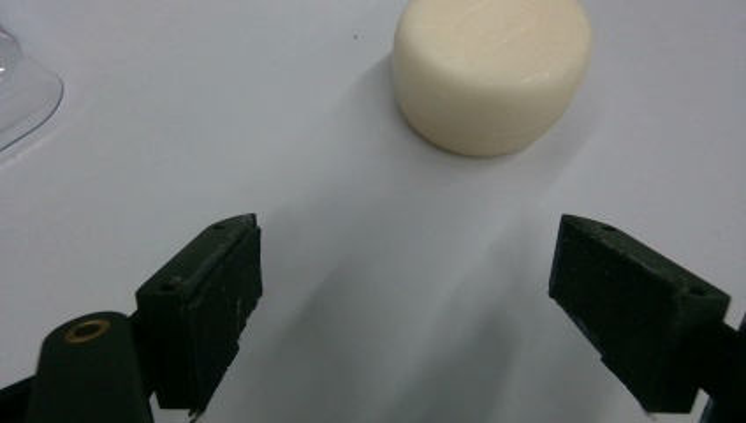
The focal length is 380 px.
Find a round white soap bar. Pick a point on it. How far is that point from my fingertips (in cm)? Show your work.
Where the fingertips would meet: pixel (405, 237), depth ≈ 11.4 cm
Round white soap bar: pixel (490, 55), depth ≈ 11.7 cm
Ahead = object depth - fingertip depth = 11.7 - 11.4 = 0.3 cm
Right of the fingertips ≈ 2.6 cm
Down from the fingertips ≈ -5.5 cm
Straight-line distance = √(ahead² + right² + down²) = √(0.3² + 2.6² + (-5.5)²) = 6.1 cm
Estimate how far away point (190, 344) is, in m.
0.063
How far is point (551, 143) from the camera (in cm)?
14.8
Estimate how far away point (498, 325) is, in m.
0.120
